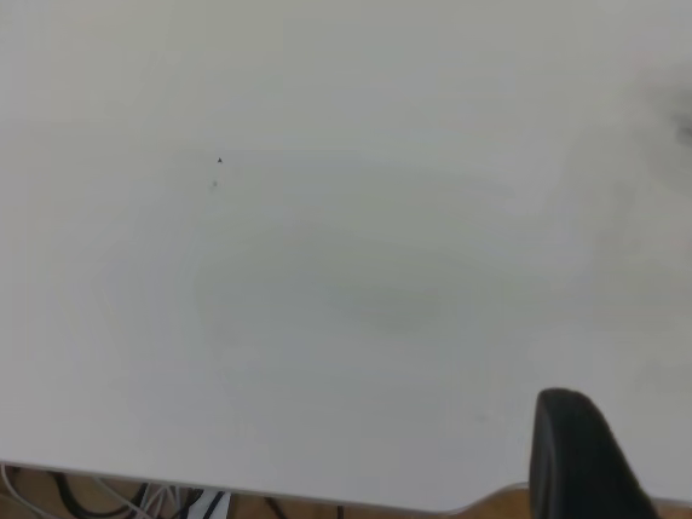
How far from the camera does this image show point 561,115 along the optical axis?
0.58 m

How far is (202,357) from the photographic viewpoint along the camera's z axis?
495 mm

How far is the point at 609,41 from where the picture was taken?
61.8cm

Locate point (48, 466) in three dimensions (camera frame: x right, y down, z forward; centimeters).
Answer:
(-18.3, 12.8, 46.5)

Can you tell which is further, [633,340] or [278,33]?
[278,33]

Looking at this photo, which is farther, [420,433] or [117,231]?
[117,231]

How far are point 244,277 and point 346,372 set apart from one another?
0.10 m

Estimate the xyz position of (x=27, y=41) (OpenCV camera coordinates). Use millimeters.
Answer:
(-257, -176, 616)

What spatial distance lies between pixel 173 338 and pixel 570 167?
317 millimetres

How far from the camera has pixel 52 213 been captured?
1.786 feet

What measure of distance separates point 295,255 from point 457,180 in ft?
0.45

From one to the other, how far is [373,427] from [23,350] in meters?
0.23

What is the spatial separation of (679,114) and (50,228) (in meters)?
0.48

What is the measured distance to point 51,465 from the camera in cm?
46.5

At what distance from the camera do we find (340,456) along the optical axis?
0.47 meters

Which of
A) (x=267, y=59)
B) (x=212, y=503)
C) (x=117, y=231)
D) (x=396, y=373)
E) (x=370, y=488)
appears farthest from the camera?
(x=212, y=503)

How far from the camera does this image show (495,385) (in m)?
0.48

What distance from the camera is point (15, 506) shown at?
1351 millimetres

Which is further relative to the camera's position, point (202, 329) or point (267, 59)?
point (267, 59)

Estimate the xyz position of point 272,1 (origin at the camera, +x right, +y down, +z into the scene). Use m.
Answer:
(-0.061, -0.218, 0.636)

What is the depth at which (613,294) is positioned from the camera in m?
0.51

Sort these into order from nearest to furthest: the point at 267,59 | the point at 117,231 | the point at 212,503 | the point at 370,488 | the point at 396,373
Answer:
the point at 370,488 < the point at 396,373 < the point at 117,231 < the point at 267,59 < the point at 212,503

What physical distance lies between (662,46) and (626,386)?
302mm
